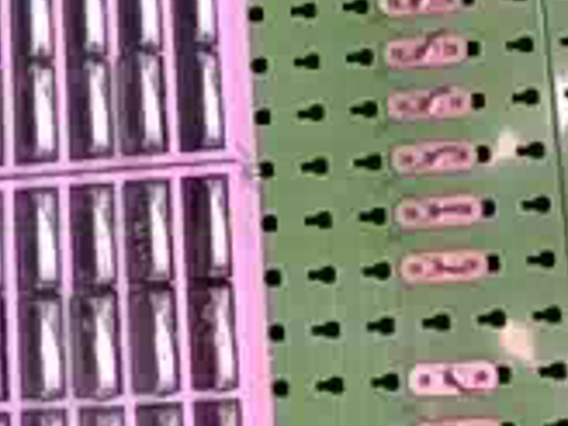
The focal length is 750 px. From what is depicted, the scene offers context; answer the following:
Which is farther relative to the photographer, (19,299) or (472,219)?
(472,219)

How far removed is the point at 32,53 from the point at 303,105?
0.247 metres

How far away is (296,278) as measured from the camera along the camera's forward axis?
68.4cm

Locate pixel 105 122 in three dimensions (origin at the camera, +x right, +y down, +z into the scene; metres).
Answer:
(-0.130, -0.066, 0.546)

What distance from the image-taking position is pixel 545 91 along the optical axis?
673mm

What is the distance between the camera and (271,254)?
0.686 m

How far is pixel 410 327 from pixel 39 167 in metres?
0.345

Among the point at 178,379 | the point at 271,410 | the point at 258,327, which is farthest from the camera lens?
the point at 271,410

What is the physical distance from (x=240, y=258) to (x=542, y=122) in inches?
12.36

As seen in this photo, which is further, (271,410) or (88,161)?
(271,410)

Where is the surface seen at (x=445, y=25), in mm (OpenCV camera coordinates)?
(152, -176, 691)

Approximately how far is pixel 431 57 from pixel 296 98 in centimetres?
13.2

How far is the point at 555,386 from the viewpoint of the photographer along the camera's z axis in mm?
663

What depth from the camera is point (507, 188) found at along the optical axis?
0.672 m

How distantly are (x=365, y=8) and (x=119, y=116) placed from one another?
0.939 feet

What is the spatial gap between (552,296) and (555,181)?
102 millimetres

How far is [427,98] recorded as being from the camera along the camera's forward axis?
0.676m

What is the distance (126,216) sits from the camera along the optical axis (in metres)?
0.542

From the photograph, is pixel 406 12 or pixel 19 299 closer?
pixel 19 299

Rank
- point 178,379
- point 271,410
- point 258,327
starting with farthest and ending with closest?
point 271,410, point 258,327, point 178,379

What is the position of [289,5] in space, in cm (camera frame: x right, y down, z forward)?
(0.5, -19.8, 70.0)

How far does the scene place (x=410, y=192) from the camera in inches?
26.63

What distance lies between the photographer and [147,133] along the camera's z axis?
1.770 feet
